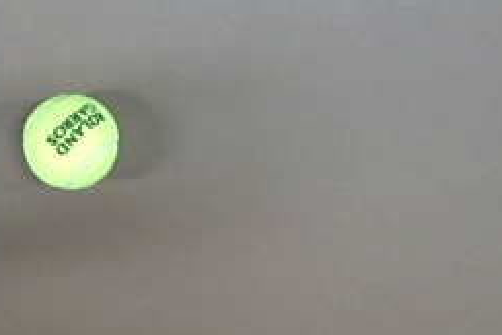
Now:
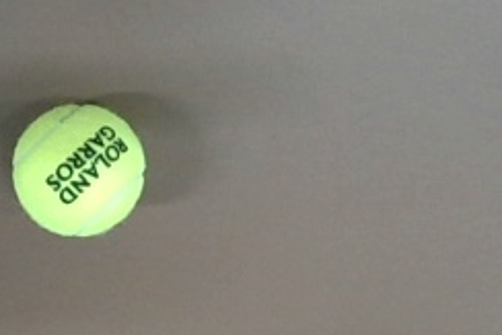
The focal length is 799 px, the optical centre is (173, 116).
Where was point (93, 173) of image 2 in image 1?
[80, 132]
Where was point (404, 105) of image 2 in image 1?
[307, 92]
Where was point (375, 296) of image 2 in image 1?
[302, 249]
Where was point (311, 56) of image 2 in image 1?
[236, 57]
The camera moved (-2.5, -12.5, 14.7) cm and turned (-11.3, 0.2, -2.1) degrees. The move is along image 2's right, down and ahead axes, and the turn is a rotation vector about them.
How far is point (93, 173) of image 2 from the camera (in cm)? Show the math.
Same point in image 1: (80, 132)
Lens distortion: small
Corrected for the turn = (80, 132) rotated by (11.3, -0.2, 2.1) degrees = (78, -31)
Parallax in y = -31 - 173 = -204 px
Pixels from centre = -31 - 116 = -147 px
Depth = (focal length * move down - pixels from centre * move ahead) / parallax = (799 * (-12.5) - (-147) * 14.7) / (-204) = (-9987.5 - (-2160.9)) / (-204) = -7826.6 / (-204) = 38.4 cm
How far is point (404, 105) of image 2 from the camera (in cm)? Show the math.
Same point in image 1: (307, 92)
Lens distortion: small
Corrected for the turn = (307, 92) rotated by (11.3, -0.2, 2.1) degrees = (311, -64)
Parallax in y = -64 - 105 = -169 px
Pixels from centre = -64 - 116 = -180 px
Depth = (focal length * move down - pixels from centre * move ahead) / parallax = (799 * (-12.5) - (-180) * 14.7) / (-169) = (-9987.5 - (-2646)) / (-169) = -7341.5 / (-169) = 43.4 cm
